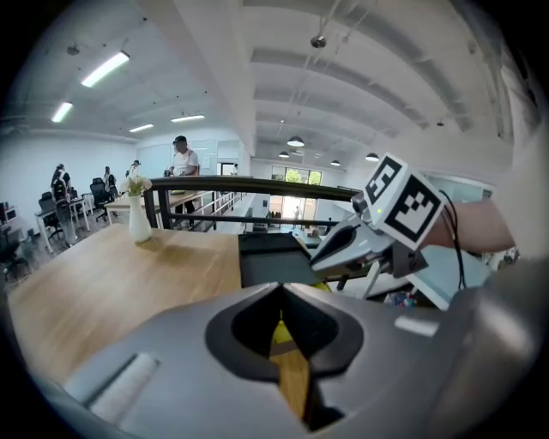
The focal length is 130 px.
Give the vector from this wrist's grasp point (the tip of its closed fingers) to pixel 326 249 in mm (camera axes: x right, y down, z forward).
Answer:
(74, -5, 95)

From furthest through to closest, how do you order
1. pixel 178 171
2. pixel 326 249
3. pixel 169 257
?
pixel 178 171 → pixel 169 257 → pixel 326 249

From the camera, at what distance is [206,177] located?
2.202ft

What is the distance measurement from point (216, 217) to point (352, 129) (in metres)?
6.315

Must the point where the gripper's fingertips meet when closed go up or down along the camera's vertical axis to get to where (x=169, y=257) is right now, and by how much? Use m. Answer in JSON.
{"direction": "down", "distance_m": 0.085}

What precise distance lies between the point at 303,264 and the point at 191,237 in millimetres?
507

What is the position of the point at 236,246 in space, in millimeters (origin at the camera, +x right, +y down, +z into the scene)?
(-173, 112, 531)

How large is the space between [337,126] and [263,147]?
3.505m

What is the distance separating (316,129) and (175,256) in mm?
6111

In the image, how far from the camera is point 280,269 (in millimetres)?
331

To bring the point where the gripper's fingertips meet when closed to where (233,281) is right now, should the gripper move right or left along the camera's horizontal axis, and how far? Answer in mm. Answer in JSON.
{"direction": "left", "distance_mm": 134}

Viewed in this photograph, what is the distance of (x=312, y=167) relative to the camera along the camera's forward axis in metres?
6.463

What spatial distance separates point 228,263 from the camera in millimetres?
418

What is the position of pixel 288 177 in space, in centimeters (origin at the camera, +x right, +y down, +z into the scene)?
(59.9, -219.4, 653.2)

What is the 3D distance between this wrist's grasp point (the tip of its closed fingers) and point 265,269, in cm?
22.9

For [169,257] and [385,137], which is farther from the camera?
[385,137]

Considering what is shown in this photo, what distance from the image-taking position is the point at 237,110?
202.7cm

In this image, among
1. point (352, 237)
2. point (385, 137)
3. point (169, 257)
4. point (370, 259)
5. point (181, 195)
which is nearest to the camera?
point (370, 259)

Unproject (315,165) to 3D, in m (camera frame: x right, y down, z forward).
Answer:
(2.018, -2.878, 6.438)

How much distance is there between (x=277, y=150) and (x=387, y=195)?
6.860 m

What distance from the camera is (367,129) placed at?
4.057 m

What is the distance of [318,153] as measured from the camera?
19.918ft

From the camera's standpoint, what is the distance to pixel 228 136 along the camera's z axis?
13.885ft

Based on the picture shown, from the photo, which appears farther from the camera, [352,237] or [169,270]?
[169,270]

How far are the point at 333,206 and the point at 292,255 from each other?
8102 millimetres

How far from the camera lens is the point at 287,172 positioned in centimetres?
643.2

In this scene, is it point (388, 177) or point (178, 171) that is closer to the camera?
point (388, 177)
